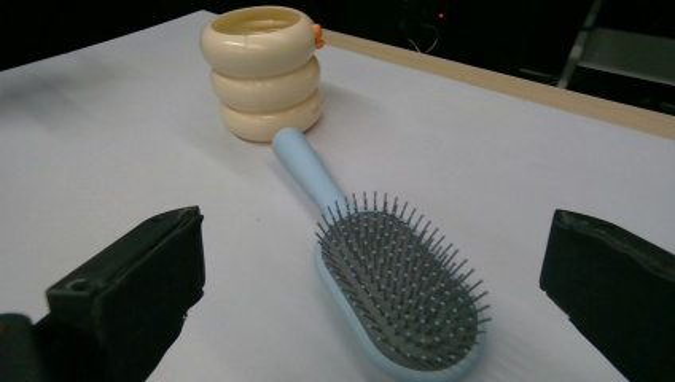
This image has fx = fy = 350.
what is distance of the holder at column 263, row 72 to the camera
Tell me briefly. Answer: 28.1cm from the camera.
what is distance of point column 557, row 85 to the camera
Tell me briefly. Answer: 141.8cm from the camera.
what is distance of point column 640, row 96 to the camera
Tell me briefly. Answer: 155.3cm from the camera.
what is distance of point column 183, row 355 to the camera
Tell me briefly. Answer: 19.0cm from the camera.
